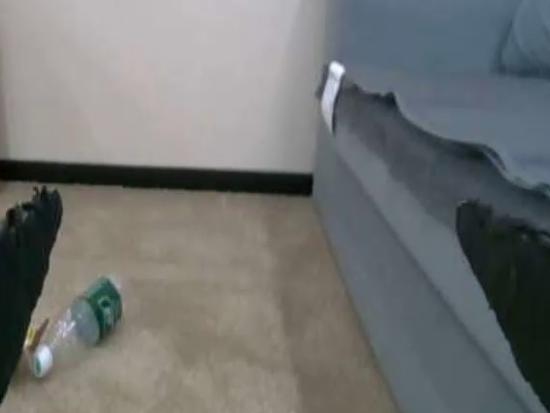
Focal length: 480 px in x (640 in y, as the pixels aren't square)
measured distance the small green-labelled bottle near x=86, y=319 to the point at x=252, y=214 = 568 mm
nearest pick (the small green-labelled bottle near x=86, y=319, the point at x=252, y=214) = the small green-labelled bottle near x=86, y=319
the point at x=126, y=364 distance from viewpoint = 690 mm
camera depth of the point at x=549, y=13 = 991 mm
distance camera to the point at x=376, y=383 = 726 mm
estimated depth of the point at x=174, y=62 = 1205 mm
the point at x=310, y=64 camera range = 1253 mm
